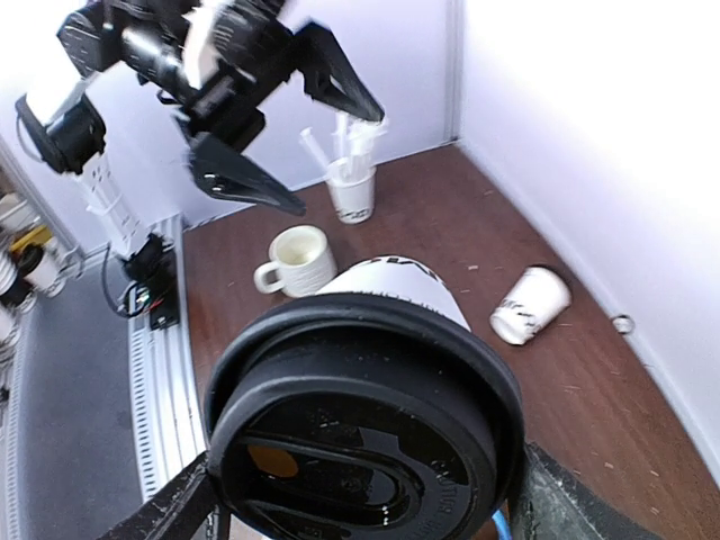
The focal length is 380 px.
A string stretched from the surface at (504,234) to the surface at (443,29) would measure 0.482 metres.
The surface at (504,234) appears at a camera distance of 0.718 metres.
The surface at (74,248) has a depth from the camera of 0.753 metres.
From the lens, the surface at (97,240) is about 0.778 metres away.
